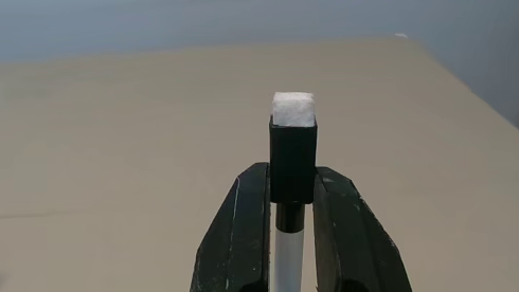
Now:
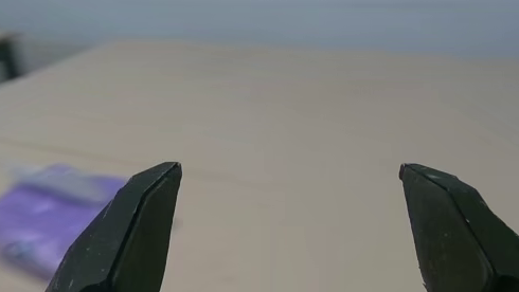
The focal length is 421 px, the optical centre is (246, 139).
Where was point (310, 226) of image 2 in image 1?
[145, 251]
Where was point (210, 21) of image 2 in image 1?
[32, 34]
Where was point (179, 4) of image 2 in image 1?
out of view
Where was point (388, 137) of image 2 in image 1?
[219, 136]
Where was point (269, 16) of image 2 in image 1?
[97, 22]
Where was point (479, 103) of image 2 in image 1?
[299, 87]
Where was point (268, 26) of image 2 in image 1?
[98, 33]
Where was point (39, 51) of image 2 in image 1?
out of view
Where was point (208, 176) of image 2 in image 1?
[31, 219]
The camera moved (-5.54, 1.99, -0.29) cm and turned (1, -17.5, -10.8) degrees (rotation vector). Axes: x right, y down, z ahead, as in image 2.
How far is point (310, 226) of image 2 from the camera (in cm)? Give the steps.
Same point in image 1: (145, 251)
Lens distortion: small
With the camera's turn undone = (145, 251) rotated by (-1, 17.5, 10.8) degrees = (255, 247)
Shift in x = 255 − 310 = -55 px
Pixels from centre = 255 − 246 = 9 px
Depth = (focal length × move right − pixels from centre × move ahead) ÷ shift = (421 × (-5.54) − 9 × (-0.29)) ÷ (-55) = (-2332.34 − (-2.61)) ÷ (-55) = -2329.73 ÷ (-55) = 42.4 cm
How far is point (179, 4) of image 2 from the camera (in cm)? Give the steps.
Same point in image 1: out of view, so can't triangulate
Depth by eye ≈ 142.9 cm
